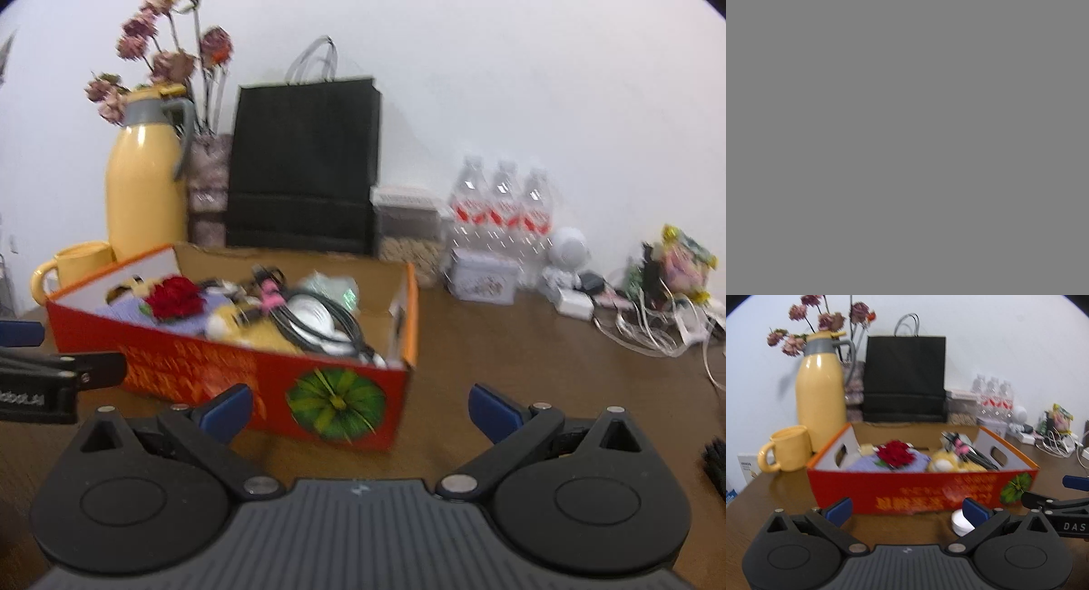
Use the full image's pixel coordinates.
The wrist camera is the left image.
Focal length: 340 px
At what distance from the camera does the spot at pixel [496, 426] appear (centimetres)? 11.0 cm
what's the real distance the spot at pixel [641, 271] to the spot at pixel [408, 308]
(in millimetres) 595 mm
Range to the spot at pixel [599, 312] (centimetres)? 49.5 cm
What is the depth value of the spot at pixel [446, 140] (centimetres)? 55.5 cm
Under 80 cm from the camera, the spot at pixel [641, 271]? yes
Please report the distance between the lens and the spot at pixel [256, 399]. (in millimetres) 202 mm
